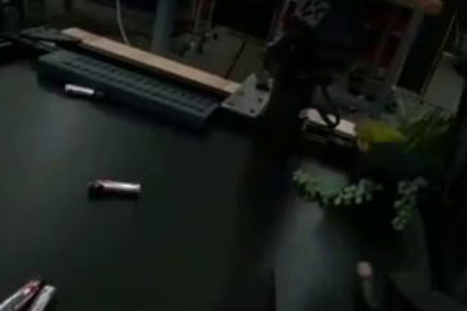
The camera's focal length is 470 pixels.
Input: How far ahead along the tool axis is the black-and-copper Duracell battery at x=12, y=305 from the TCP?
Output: About 5.5 inches along the axis.
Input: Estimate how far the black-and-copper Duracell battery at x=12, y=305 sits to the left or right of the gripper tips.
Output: Estimate: 6.8 inches left.
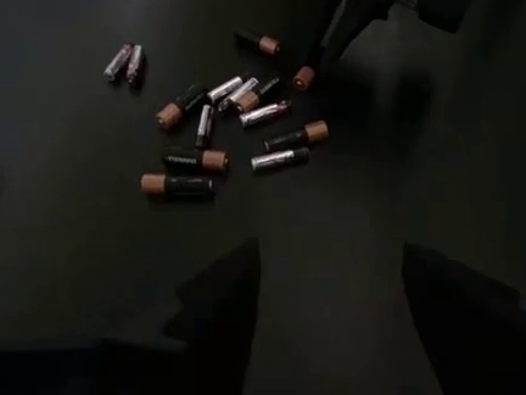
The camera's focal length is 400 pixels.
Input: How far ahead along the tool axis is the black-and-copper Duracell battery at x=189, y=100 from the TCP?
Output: About 9.1 inches along the axis.
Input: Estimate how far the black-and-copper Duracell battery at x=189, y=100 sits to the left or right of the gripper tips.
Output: Estimate: 3.8 inches left.
